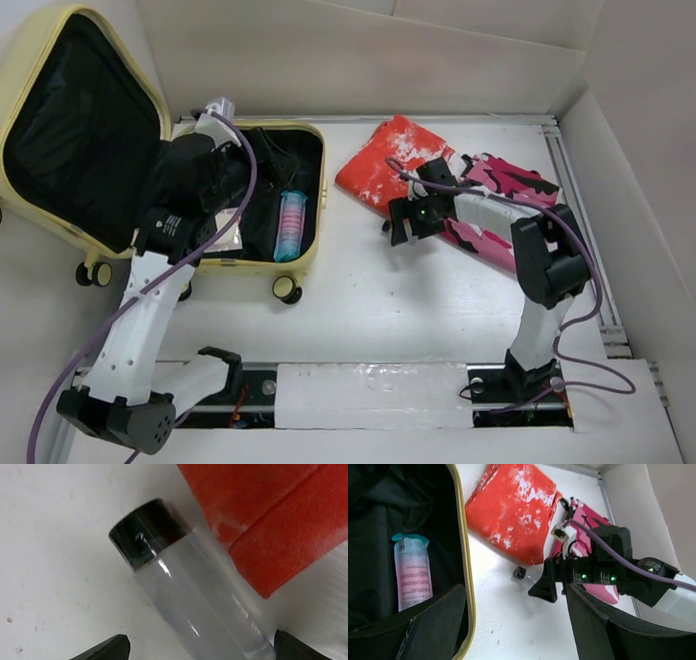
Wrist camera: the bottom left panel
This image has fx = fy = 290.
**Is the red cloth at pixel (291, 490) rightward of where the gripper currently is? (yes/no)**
yes

